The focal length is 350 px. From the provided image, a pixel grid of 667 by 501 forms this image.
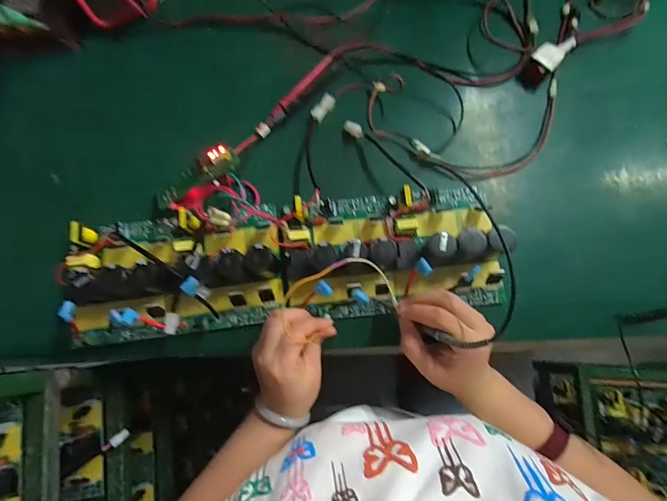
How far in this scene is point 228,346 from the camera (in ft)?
1.33

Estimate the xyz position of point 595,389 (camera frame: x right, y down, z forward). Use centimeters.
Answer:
(52.3, 27.7, 69.0)

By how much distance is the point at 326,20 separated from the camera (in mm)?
458

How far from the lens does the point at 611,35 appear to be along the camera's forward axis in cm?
44.5

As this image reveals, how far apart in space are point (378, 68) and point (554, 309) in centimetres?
45.2

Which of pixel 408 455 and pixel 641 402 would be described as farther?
pixel 641 402

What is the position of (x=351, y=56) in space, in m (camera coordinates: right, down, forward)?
(0.022, -0.248, 0.442)

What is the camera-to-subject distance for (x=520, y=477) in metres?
0.26

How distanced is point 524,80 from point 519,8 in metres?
0.11

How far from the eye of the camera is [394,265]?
0.38 meters

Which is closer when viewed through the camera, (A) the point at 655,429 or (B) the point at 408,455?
(B) the point at 408,455

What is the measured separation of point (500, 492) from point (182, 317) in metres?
0.34

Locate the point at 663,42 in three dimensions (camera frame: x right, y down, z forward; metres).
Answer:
(0.442, -0.279, 0.462)

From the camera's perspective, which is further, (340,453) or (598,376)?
(598,376)

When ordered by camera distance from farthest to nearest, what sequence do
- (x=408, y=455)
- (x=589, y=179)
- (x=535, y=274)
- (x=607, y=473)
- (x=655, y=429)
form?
1. (x=655, y=429)
2. (x=535, y=274)
3. (x=589, y=179)
4. (x=607, y=473)
5. (x=408, y=455)

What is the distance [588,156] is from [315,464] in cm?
50.8

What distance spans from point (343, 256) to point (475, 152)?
22.2 centimetres

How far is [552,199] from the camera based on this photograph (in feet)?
1.71

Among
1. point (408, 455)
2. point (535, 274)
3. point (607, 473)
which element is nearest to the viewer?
point (408, 455)

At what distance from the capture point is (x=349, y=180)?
43.4cm

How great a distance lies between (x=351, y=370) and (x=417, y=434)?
0.27 metres

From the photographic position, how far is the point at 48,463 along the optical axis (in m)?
0.34

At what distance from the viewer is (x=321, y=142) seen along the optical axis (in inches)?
17.33
